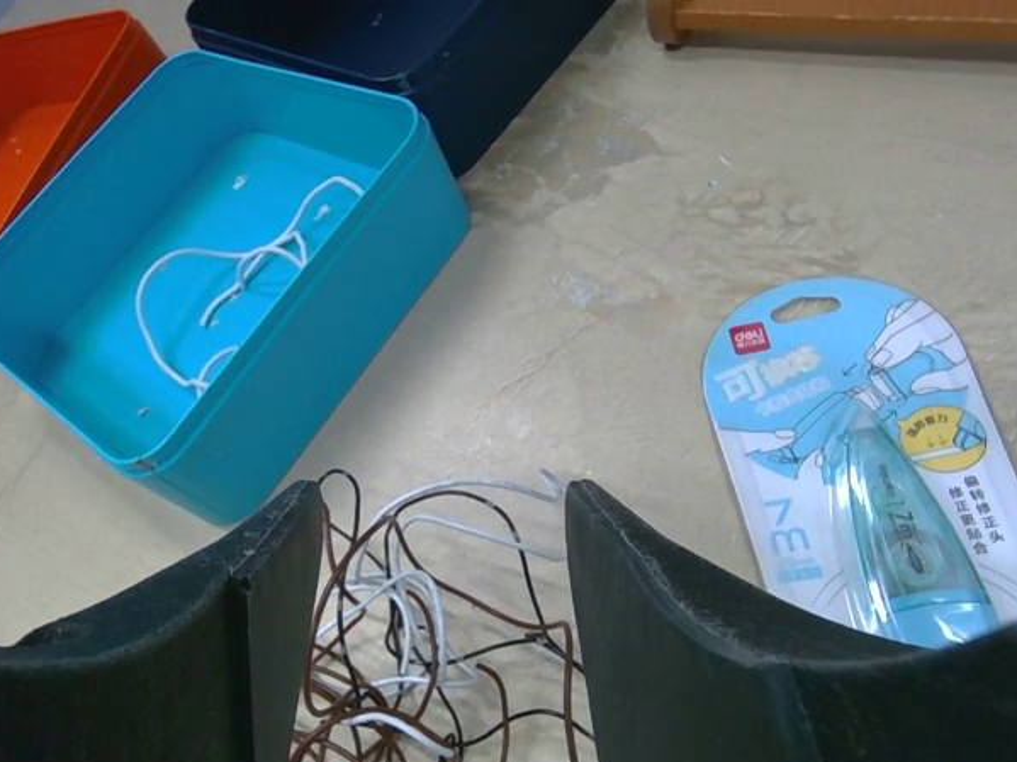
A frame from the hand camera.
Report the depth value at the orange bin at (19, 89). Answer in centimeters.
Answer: 51.5
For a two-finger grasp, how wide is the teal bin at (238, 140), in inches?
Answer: 8.3
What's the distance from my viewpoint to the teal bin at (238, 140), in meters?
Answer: 0.421
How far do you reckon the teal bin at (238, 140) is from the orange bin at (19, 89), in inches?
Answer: 8.6
